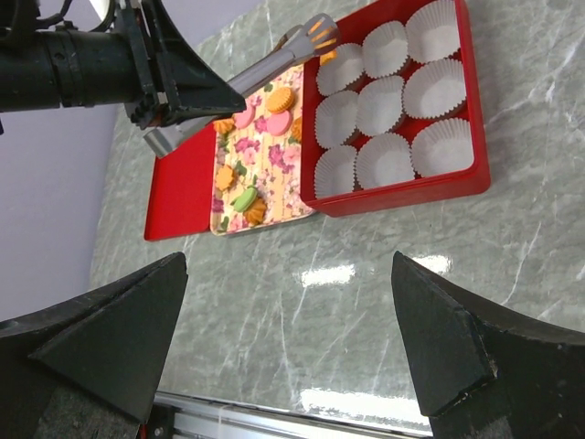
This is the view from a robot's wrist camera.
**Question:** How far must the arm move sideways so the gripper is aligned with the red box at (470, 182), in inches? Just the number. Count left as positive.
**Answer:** -6.6

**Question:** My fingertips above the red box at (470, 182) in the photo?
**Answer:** no

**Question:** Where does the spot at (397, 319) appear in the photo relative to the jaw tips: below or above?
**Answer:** below

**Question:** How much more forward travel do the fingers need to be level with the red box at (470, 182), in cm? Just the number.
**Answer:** 16.7

